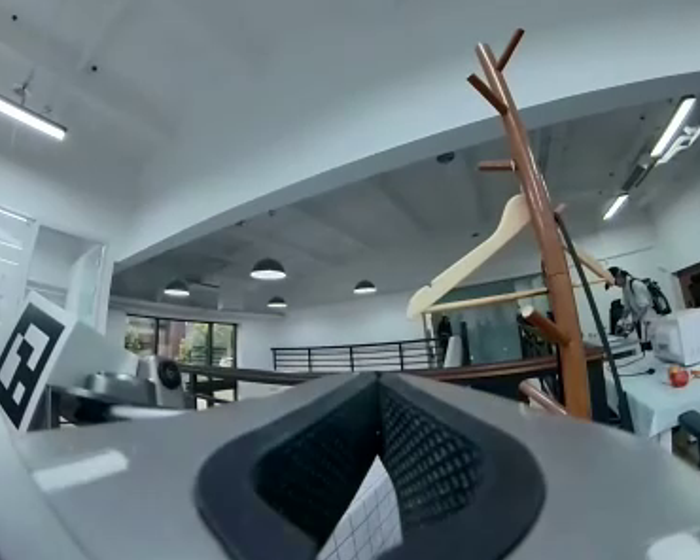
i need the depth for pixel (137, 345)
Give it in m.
That's 5.567m.
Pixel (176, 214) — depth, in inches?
Roughly 104.1in from the viewpoint.
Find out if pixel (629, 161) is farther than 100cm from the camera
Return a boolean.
True
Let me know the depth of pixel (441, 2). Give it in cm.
About 140.9cm from the camera.
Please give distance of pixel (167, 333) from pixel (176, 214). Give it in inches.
Around 171.6in.
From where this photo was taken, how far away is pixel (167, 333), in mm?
5879mm, roughly.
